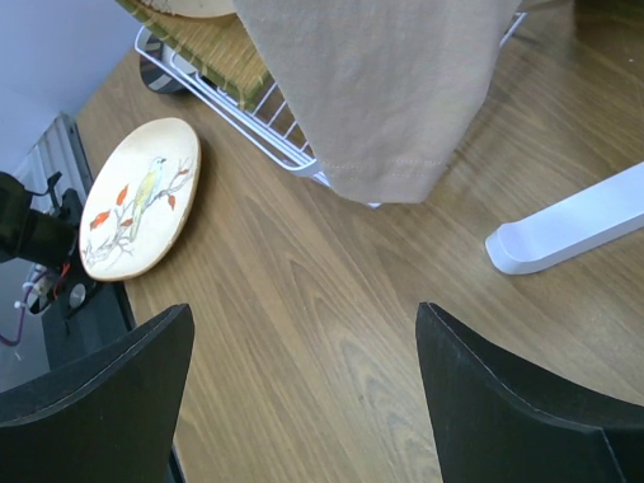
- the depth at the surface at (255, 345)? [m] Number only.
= 0.42
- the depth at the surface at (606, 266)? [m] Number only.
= 0.29
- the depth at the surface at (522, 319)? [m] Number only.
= 0.31
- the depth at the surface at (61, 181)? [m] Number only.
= 0.73
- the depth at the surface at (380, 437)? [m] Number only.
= 0.33
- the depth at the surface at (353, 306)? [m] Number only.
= 0.38
